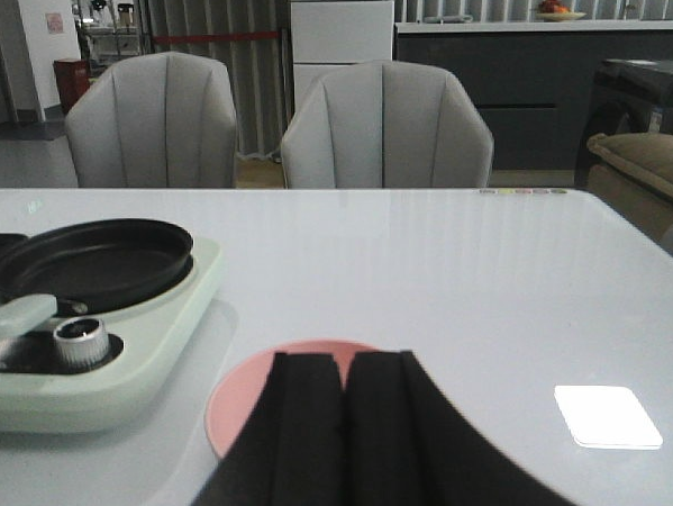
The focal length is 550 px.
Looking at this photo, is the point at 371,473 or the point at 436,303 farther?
the point at 436,303

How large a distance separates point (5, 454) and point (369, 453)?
0.387 metres

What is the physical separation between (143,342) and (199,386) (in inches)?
2.83

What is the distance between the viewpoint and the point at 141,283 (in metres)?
0.449

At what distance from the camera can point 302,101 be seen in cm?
128.8

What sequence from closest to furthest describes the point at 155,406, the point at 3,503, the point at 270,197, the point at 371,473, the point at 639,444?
the point at 371,473, the point at 3,503, the point at 639,444, the point at 155,406, the point at 270,197

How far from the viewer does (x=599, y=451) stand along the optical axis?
37.7cm

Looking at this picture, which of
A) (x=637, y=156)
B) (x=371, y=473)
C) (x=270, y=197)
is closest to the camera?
(x=371, y=473)

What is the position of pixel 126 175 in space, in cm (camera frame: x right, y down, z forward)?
(-62.3, -22.9, 164.3)

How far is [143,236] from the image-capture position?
0.561 meters

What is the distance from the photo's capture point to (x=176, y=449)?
15.07 inches

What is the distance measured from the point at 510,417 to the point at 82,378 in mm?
296

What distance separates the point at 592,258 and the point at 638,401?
276 mm

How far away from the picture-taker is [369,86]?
4.347 ft

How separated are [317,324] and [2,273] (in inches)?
10.85

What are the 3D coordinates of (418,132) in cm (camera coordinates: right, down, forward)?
(19.4, -28.6, 130.5)

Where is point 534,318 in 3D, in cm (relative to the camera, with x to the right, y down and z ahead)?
(19.0, 6.3, 53.6)

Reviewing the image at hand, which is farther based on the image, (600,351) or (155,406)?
(600,351)

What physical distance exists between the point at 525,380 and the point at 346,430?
39.3cm

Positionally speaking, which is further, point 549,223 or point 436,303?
point 549,223

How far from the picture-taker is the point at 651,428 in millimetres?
396

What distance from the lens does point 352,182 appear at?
1340 millimetres

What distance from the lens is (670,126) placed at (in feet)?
5.439
